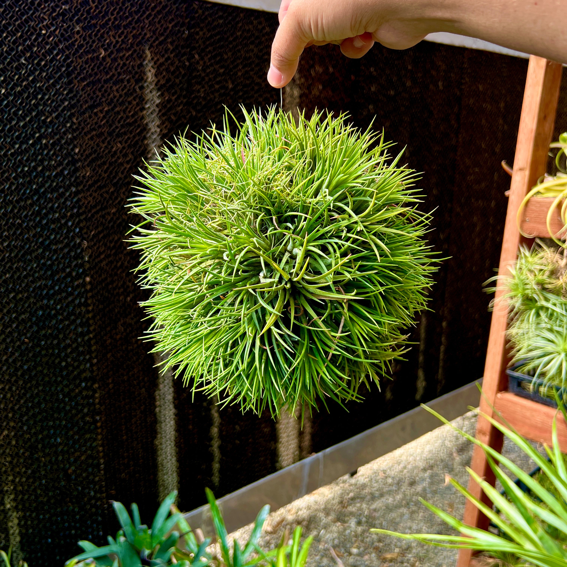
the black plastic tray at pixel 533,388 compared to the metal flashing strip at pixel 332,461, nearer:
The black plastic tray.
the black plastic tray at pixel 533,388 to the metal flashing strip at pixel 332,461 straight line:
54 cm.
